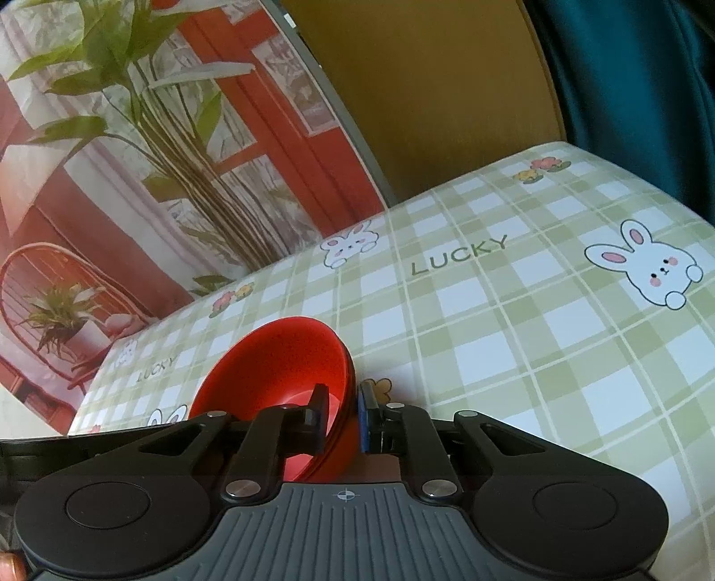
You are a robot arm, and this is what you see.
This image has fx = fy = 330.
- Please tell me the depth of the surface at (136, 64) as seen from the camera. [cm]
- About 29 cm from the camera.
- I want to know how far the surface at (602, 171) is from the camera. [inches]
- Close to 10 in.
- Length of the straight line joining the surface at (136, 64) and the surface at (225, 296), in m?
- Estimated: 0.38 m.
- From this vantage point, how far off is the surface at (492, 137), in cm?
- Approximately 41 cm.
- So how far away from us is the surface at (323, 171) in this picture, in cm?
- Estimated at 44 cm.
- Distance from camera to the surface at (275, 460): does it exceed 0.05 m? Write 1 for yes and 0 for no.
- 1
